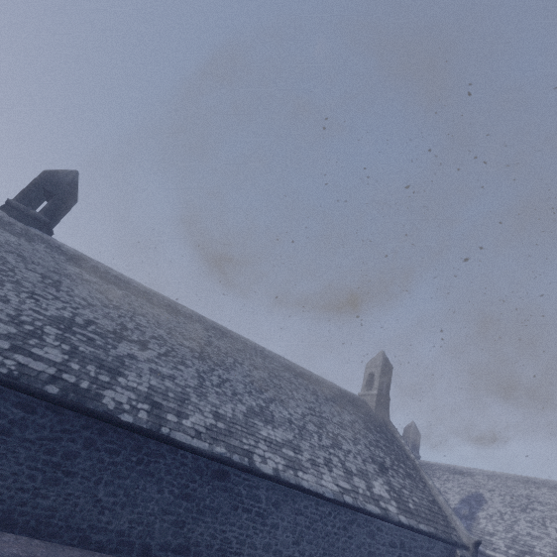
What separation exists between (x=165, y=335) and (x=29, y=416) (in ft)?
20.4

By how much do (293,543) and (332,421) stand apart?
646cm

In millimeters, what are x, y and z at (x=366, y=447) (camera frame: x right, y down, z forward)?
(4518, 8730, 15662)

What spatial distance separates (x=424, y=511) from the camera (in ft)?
44.9

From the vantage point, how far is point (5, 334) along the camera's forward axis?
925cm

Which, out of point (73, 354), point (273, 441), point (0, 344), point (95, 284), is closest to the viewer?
point (0, 344)

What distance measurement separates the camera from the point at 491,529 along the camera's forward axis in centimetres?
2079

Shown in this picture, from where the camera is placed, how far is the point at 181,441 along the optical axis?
9409mm

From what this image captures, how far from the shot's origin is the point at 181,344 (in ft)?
46.8

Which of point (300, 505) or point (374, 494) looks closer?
point (300, 505)

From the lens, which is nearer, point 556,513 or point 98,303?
point 98,303

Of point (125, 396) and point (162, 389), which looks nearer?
point (125, 396)

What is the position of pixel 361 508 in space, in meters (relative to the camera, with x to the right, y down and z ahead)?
(3.13, 8.73, 11.42)

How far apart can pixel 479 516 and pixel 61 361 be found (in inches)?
1156

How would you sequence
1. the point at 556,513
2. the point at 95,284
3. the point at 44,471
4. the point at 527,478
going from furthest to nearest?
1. the point at 527,478
2. the point at 556,513
3. the point at 95,284
4. the point at 44,471

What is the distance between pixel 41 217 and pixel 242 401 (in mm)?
13002

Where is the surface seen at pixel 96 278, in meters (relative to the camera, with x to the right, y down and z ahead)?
(-8.50, 0.11, 15.29)

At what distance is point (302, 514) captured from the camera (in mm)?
10507

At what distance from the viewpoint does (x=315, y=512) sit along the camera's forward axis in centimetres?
1074

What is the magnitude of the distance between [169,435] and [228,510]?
9.84 feet

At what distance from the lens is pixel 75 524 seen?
782cm

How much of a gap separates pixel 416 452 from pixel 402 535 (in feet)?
86.8

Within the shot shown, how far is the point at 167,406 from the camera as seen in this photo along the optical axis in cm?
1035
